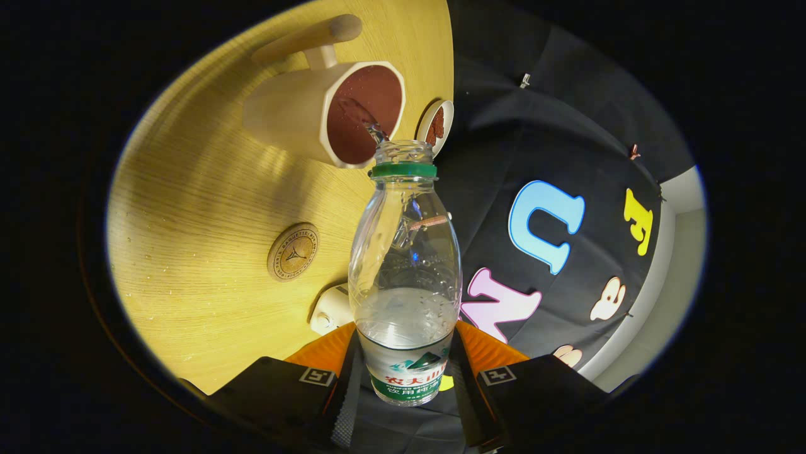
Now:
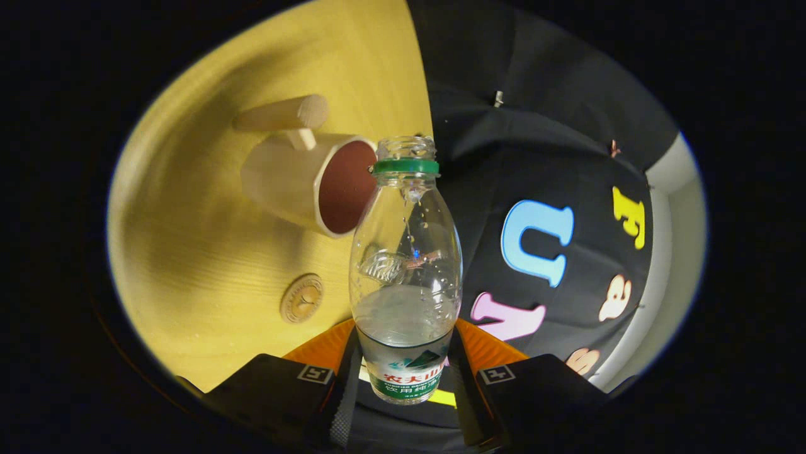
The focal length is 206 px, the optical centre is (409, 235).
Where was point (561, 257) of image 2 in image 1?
[566, 245]
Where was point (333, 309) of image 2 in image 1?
[328, 267]
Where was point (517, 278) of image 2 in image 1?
[519, 258]
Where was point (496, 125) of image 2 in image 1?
[519, 104]
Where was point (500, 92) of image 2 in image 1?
[528, 75]
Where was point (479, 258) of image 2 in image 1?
[484, 230]
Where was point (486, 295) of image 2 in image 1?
[485, 271]
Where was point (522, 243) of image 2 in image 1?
[530, 223]
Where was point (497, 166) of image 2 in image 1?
[516, 143]
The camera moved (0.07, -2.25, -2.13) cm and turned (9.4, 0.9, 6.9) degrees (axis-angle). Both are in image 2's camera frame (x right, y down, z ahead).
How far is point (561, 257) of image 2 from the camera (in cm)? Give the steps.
Match in image 1: (566, 245)
Lens distortion: too large to triangulate
Estimated depth ≈ 58.8 cm
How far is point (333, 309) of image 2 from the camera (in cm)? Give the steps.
Match in image 1: (328, 267)
Lens distortion: too large to triangulate
Estimated depth ≈ 37.0 cm
